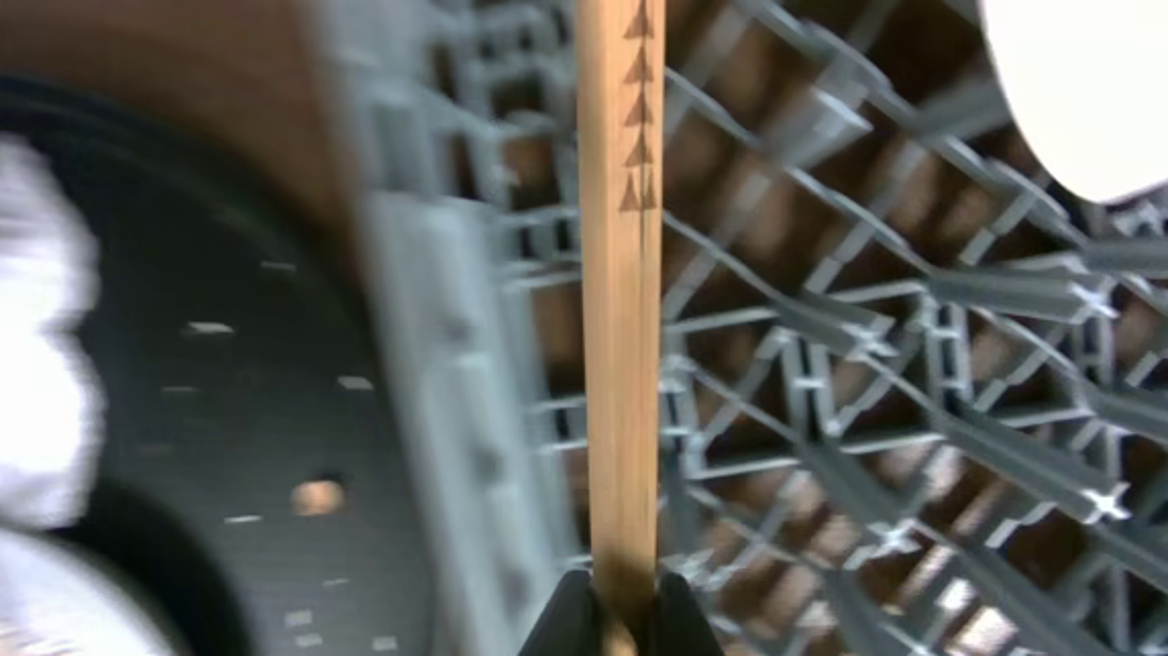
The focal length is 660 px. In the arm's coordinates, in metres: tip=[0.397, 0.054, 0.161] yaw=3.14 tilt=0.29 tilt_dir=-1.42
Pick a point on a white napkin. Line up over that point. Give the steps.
White napkin: at (33, 404)
Going straight down, the gripper lands at: (608, 606)
Offset right in the image ≈ -0.237 m
Offset up in the image ≈ -0.005 m (measured in the arm's xy plane; from this camera angle, the point appears above the landing spot)
Image right, in the arm's axes = (cos(yaw), sin(yaw)) = (cos(3.14), sin(3.14)) = (-1.000, 0.002)
Image up, in the arm's axes = (-sin(yaw), cos(yaw)) = (-0.002, -1.000)
Move = offset right * image right + offset up * image up = -0.237 * (-1.000, 0.002) + (-0.005) * (-0.002, -1.000) = (0.237, 0.005) m
Target = tip + move = (0.397, 0.054) + (0.237, 0.005) = (0.634, 0.059) m
Distance to move = sqrt(0.237^2 + 0.005^2) = 0.237 m
Lined up to begin with (within 0.02 m)? 0.237 >= 0.02, so no
